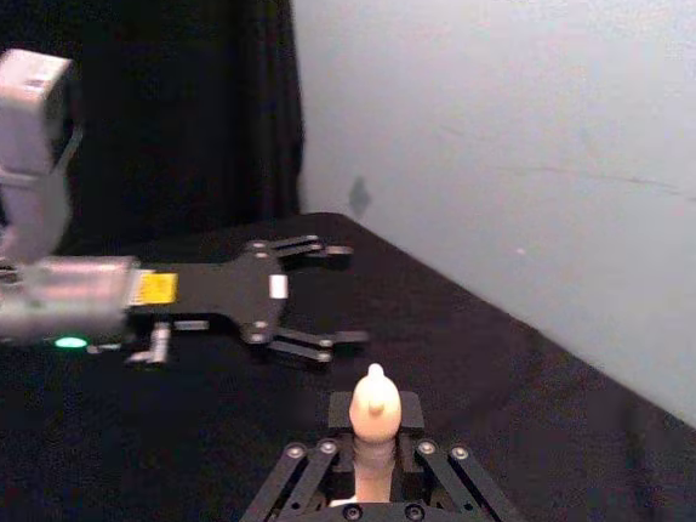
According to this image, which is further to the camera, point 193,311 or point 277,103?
point 277,103

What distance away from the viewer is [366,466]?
0.488ft

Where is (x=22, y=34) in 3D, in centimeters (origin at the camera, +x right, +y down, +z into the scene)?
(-49.2, -34.2, 71.4)

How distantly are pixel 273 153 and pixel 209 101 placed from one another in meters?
0.15

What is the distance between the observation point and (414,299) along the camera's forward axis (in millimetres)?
561

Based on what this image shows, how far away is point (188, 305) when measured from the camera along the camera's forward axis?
0.30m

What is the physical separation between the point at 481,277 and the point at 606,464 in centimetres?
25.5

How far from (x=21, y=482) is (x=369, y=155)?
558mm

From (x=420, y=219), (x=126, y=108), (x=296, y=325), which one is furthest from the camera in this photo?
(x=126, y=108)

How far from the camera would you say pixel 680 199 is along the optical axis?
1.157 feet

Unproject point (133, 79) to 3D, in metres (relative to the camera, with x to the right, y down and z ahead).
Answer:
(-0.360, -0.306, 0.798)

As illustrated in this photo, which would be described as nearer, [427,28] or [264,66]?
[427,28]

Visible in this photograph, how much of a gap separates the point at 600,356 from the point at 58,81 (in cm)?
46.6

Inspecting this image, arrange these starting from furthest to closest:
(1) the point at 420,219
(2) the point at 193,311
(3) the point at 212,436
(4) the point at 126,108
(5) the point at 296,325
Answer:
(4) the point at 126,108 > (1) the point at 420,219 > (5) the point at 296,325 > (3) the point at 212,436 > (2) the point at 193,311

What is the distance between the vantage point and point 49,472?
0.35 meters

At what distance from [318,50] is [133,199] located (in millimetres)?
425

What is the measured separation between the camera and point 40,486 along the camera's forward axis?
1.124ft

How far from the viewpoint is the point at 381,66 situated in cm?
63.7

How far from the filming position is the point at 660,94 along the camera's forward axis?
0.35 m

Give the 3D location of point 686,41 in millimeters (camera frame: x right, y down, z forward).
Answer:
(235, -152, 325)

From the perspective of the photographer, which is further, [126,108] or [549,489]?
[126,108]

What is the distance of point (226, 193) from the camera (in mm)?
942

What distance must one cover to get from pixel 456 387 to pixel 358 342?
0.17m
